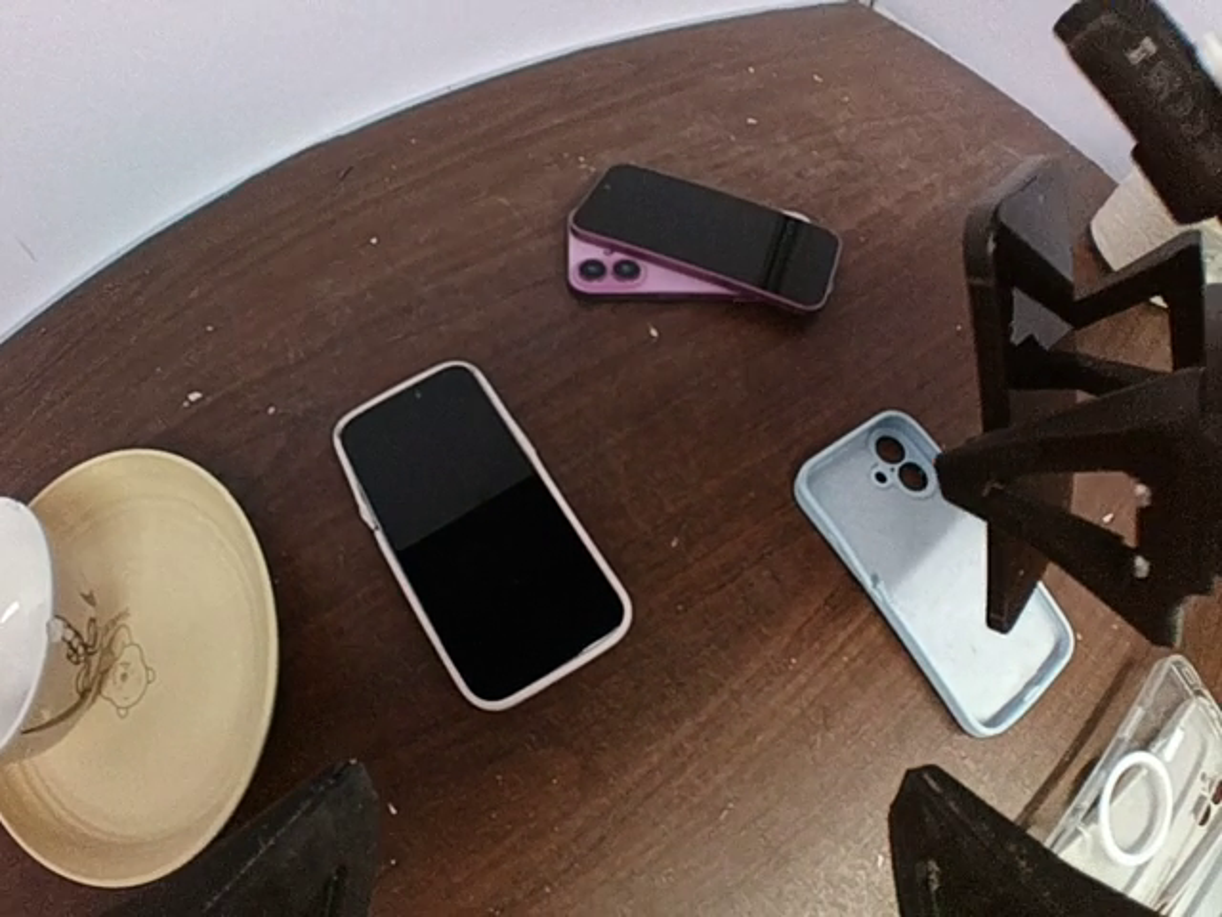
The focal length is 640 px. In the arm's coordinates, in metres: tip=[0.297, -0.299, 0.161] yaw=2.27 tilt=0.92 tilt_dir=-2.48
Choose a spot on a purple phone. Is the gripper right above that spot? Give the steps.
Purple phone: pixel (766, 253)
Where the gripper would land: (611, 804)
Error right in the image ≈ 0.079 m
Error up in the image ≈ 0.271 m
Image right, in the arm's axes = (cos(yaw), sin(yaw)) = (cos(2.27), sin(2.27)) = (-0.644, 0.765)
Image up, in the arm's axes = (-sin(yaw), cos(yaw)) = (-0.765, -0.644)
Move = error right × image right + error up × image up = 0.079 × (-0.644, 0.765) + 0.271 × (-0.765, -0.644) = (-0.258, -0.114) m
Goal = tip + move = (0.297, -0.299) + (-0.258, -0.114) = (0.039, -0.413) m
Distance to move = √((-0.258)² + (-0.114)²) = 0.282 m
Lined up (within 0.02 m)? 0.282 ≥ 0.02, so no
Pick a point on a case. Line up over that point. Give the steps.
Case: pixel (909, 545)
Where the gripper would land: (611, 804)
Error right in the image ≈ 0.133 m
Error up in the image ≈ 0.107 m
Image right, in the arm's axes = (cos(yaw), sin(yaw)) = (cos(2.27), sin(2.27)) = (-0.644, 0.765)
Image up, in the arm's axes = (-sin(yaw), cos(yaw)) = (-0.765, -0.644)
Move = error right × image right + error up × image up = 0.133 × (-0.644, 0.765) + 0.107 × (-0.765, -0.644) = (-0.168, 0.033) m
Goal = tip + move = (0.297, -0.299) + (-0.168, 0.033) = (0.129, -0.266) m
Distance to move = √((-0.168)² + 0.033²) = 0.171 m
Already lined up (within 0.02 m)? 0.171 ≥ 0.02, so no
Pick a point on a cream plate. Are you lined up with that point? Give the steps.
Cream plate: pixel (155, 545)
Where the gripper would land: (611, 804)
Error right in the image ≈ -0.221 m
Error up in the image ≈ 0.091 m
Image right, in the arm's axes = (cos(yaw), sin(yaw)) = (cos(2.27), sin(2.27)) = (-0.644, 0.765)
Image up, in the arm's axes = (-sin(yaw), cos(yaw)) = (-0.765, -0.644)
Move = error right × image right + error up × image up = -0.221 × (-0.644, 0.765) + 0.091 × (-0.765, -0.644) = (0.073, -0.228) m
Goal = tip + move = (0.297, -0.299) + (0.073, -0.228) = (0.370, -0.527) m
Distance to move = √(0.073² + (-0.228)²) = 0.239 m
Lined up (within 0.02 m)? 0.239 ≥ 0.02, so no
